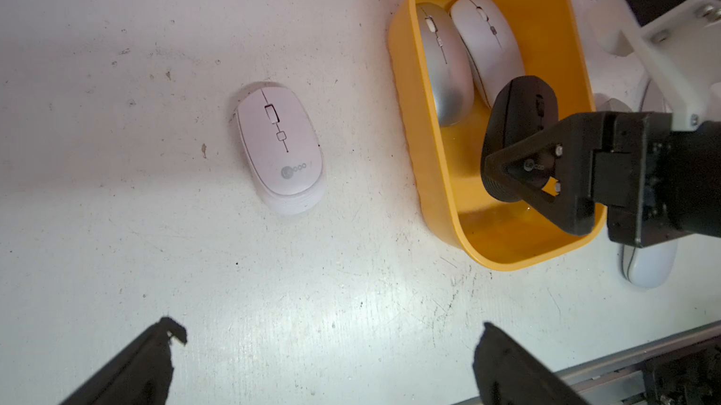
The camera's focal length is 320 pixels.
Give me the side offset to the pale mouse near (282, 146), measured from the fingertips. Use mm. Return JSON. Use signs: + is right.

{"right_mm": -30}

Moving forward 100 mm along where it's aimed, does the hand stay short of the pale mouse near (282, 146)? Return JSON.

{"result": true}

